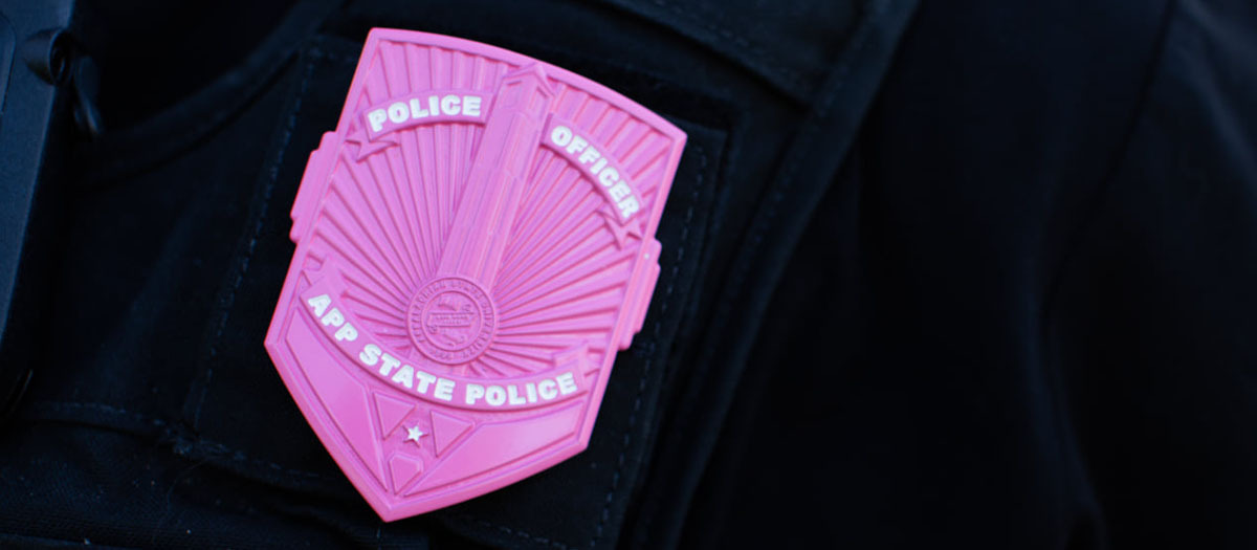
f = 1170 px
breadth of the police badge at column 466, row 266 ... 6 centimeters.
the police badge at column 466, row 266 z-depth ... 20 centimeters.
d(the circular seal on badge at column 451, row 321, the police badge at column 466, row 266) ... 1 centimeter.
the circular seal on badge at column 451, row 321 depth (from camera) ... 20 centimeters.
